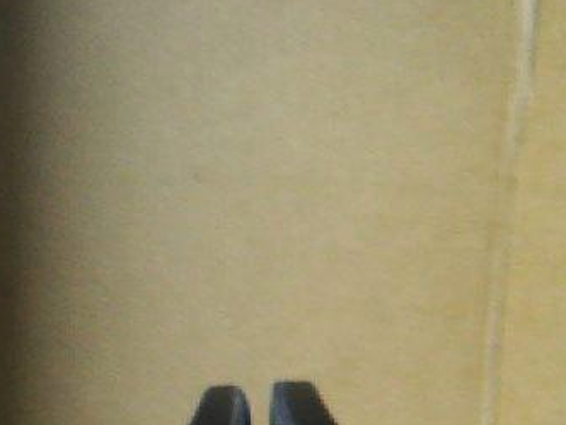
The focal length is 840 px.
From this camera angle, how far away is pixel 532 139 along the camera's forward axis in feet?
0.942

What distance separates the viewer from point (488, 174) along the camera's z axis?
0.979 ft

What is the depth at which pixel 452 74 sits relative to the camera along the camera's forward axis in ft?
0.995

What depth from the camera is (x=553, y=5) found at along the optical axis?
0.278m

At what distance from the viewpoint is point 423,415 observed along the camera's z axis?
0.324 metres

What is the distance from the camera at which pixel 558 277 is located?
0.286 metres

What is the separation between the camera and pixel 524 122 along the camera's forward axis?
288 mm

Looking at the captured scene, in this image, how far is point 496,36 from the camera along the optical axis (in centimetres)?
29.1

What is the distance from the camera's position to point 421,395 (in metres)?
0.324
